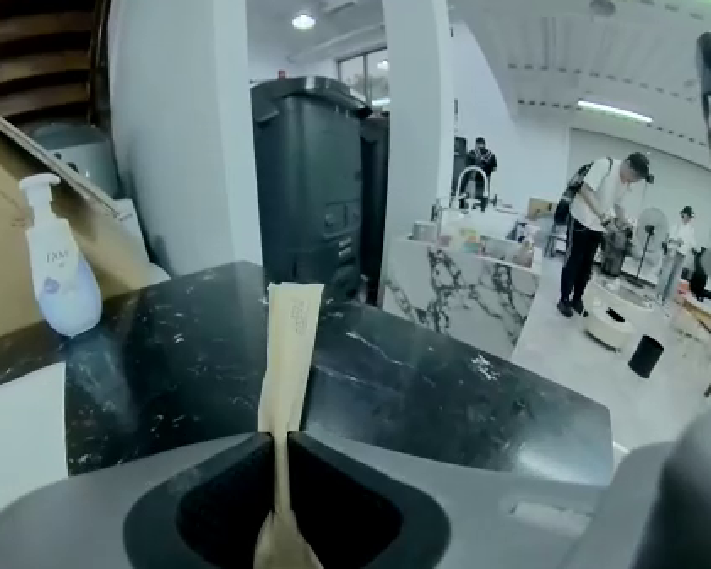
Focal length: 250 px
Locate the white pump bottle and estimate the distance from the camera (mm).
(61, 259), 143 millimetres
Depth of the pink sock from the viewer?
Not in this picture.
